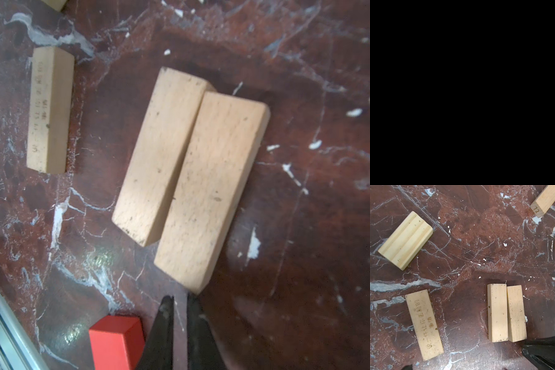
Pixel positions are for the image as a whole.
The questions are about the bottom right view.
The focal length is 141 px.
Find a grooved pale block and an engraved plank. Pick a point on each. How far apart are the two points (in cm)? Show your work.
Grooved pale block: pixel (405, 240), depth ≈ 16.4 cm
Engraved plank: pixel (425, 324), depth ≈ 16.8 cm
Offset in the image plane ≈ 9.5 cm
Depth offset = 16.8 − 16.4 = 0.4 cm
Distance = √(offset in the image plane² + depth offset²) = √(9.5² + 0.4²) = 9.5 cm
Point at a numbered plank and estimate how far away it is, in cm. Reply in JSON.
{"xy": [549, 195], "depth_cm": 23.3}
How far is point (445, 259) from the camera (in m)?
0.192
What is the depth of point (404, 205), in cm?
17.8
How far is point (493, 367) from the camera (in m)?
0.207
